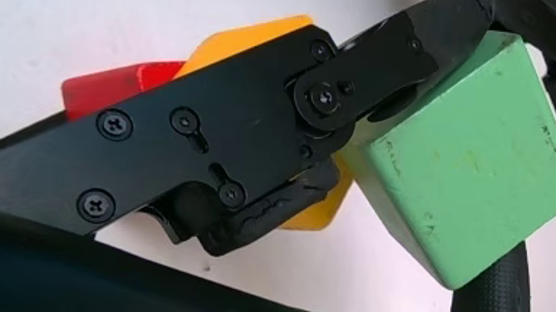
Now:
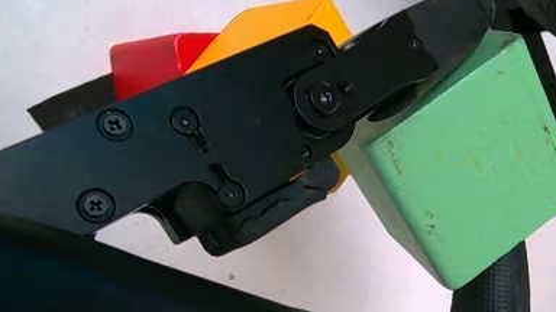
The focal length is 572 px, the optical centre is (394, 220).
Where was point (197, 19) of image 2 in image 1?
[157, 49]
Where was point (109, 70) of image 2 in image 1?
[61, 106]
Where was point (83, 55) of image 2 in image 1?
[30, 92]
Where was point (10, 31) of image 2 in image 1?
out of view
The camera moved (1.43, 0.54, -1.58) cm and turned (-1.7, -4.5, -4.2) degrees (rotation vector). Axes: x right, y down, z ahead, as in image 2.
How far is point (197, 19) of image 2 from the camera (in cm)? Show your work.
Same point in image 1: (157, 49)
Lens distortion: small
With the camera's turn undone = (157, 49) rotated by (1.7, 4.5, 4.2) degrees = (219, 20)
Disparity in x = 219 − 197 = 22 px
Pixels from centre = 219 − 394 = -175 px
Depth = (focal length × move right − pixels from centre × move ahead) / disparity = (572 × 1.43 − (-175) × (-1.58)) / 22 = (817.96 − 276.5) / 22 = 541.46 / 22 = 24.6 cm
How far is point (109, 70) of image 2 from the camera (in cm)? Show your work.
Same point in image 1: (61, 106)
Lens distortion: small
With the camera's turn undone = (61, 106) rotated by (1.7, 4.5, 4.2) degrees = (126, 72)
Disparity in x = 126 − 109 = 17 px
Pixels from centre = 126 − 394 = -268 px
Depth = (focal length × move right − pixels from centre × move ahead) / disparity = (572 × 1.43 − (-268) × (-1.58)) / 17 = (817.96 − 423.44) / 17 = 394.52 / 17 = 23.2 cm
